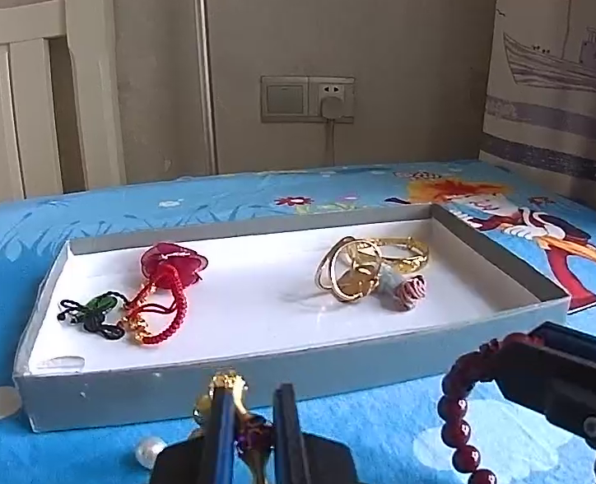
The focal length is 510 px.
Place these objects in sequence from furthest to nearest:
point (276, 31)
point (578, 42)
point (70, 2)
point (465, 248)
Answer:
point (276, 31), point (70, 2), point (578, 42), point (465, 248)

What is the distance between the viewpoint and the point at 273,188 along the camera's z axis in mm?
567

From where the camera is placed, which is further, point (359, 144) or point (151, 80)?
point (359, 144)

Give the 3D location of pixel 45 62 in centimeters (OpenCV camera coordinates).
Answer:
(-45.1, -33.8, 80.6)

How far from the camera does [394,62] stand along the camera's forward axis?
929 millimetres

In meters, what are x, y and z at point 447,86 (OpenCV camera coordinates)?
(0.301, -0.313, 0.954)

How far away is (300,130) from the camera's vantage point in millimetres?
956

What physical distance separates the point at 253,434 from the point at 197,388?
0.10 metres

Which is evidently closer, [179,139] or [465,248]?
[465,248]

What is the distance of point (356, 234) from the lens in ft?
1.31

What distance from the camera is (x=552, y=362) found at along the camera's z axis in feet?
0.40

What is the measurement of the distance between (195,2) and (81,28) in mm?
205

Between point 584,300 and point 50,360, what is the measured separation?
1.163ft

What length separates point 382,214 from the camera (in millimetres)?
405

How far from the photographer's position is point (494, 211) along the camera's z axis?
506 millimetres

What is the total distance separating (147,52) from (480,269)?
0.76 m

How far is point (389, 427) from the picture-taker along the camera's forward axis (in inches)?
8.56

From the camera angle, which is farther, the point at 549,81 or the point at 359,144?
the point at 359,144

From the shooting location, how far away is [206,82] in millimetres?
821

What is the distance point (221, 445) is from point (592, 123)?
0.74m

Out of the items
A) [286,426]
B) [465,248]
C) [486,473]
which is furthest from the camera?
[465,248]

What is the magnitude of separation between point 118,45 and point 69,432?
0.83 m

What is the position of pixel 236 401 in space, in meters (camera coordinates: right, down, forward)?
(-0.016, 0.042, 0.128)
